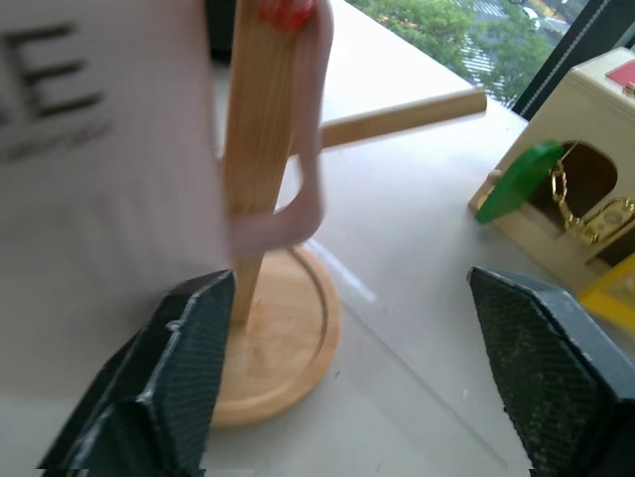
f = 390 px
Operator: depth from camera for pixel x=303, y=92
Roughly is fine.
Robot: 10 cm
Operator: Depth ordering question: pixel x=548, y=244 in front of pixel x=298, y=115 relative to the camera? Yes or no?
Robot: no
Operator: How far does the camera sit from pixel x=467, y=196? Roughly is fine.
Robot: 36 cm
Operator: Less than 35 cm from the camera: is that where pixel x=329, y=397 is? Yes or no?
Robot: yes
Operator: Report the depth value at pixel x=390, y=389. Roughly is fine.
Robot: 22 cm
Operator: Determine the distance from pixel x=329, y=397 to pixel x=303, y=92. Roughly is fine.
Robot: 17 cm
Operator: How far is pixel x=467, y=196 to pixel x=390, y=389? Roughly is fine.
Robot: 21 cm
